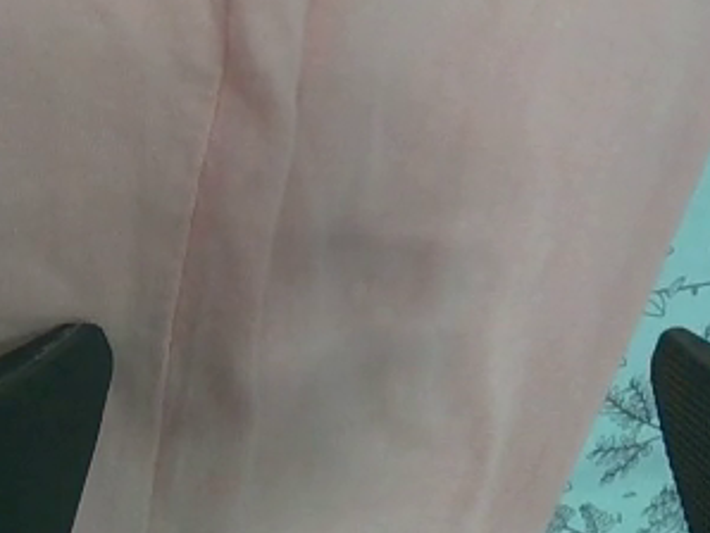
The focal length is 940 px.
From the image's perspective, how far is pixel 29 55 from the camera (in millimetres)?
129

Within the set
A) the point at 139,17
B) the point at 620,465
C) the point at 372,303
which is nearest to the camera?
the point at 139,17

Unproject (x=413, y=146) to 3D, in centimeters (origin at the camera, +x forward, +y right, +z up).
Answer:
(16.6, 1.1, 2.2)

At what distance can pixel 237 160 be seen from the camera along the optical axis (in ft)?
0.498

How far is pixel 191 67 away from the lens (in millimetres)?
141

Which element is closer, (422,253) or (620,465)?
(422,253)

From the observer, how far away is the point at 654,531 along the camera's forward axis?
0.897 ft

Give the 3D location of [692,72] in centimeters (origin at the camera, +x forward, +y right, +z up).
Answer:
(19.5, 7.2, 4.1)

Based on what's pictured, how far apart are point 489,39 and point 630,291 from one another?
78 millimetres

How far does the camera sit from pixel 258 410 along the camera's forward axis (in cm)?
17.4

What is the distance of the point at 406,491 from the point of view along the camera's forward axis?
0.668ft

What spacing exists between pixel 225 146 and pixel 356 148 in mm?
24

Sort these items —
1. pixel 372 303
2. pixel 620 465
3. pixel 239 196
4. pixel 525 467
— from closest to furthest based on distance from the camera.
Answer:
pixel 239 196
pixel 372 303
pixel 525 467
pixel 620 465

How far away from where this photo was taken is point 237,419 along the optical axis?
0.565ft

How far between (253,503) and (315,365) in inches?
1.21

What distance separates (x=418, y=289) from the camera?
0.591 feet

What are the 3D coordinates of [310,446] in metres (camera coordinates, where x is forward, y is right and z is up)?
(0.186, -0.009, -0.035)

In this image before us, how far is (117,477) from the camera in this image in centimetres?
16.9

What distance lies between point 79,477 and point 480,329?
3.33 inches

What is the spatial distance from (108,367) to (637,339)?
0.432 ft

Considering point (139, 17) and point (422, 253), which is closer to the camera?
point (139, 17)

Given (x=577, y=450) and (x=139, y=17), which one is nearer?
(x=139, y=17)

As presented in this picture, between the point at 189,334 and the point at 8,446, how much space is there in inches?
1.94
